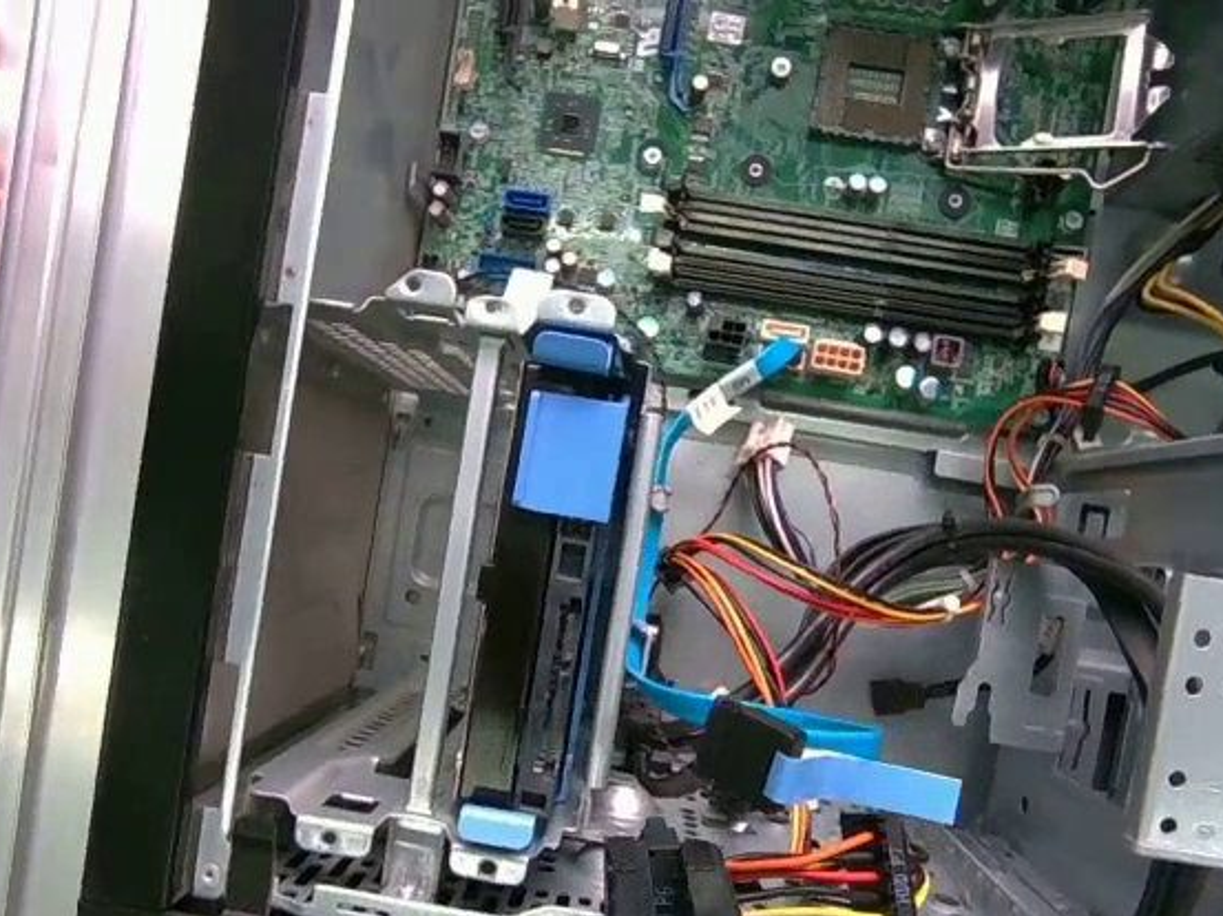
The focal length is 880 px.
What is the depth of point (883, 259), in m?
0.317
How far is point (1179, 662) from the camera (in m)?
0.181
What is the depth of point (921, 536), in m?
0.290
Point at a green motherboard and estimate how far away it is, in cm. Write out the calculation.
Location: (737, 189)
Edge pixels: (431, 192), (1086, 214)
Size in the image = sqrt((1086 - 431)^2 + (214 - 192)^2) = 655 px
Real size: about 24.0 cm
Distance = focal length * real size / size in the image = 880 * 24.0 / 655 = 32.2 cm
